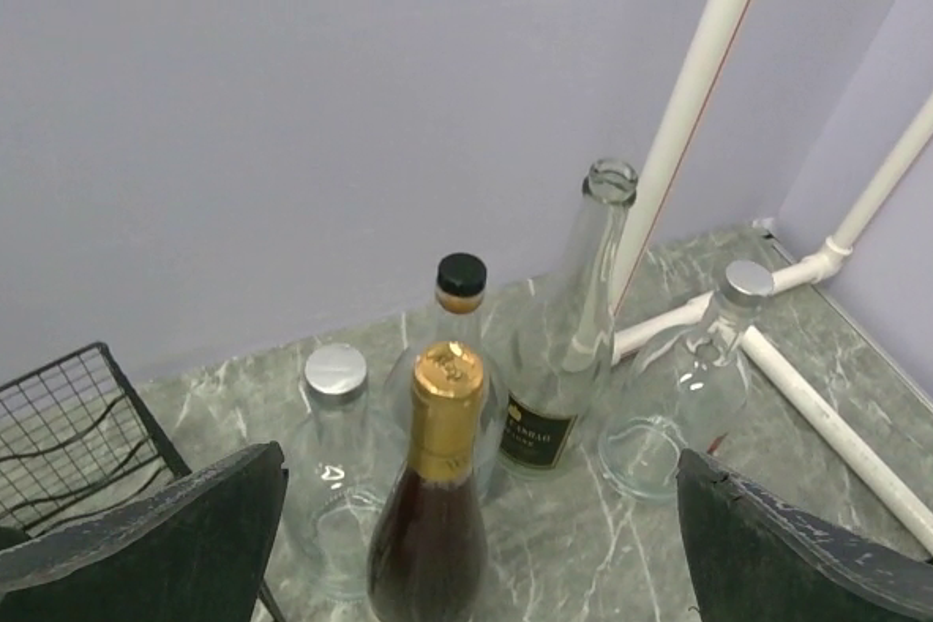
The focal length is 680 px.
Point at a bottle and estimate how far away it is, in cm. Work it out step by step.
Position in the image: (427, 548)
Endpoints: (384, 508), (479, 508)
Size in the image = 479 - 384 = 95 px
True size ≈ 4.8 cm
Depth = focal length * true size / size in the image = 680 * 4.8 / 95 = 34.4 cm
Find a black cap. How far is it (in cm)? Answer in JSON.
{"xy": [460, 280], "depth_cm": 38.7}
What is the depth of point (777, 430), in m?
0.680
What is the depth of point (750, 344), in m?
0.718
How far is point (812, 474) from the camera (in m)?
0.653
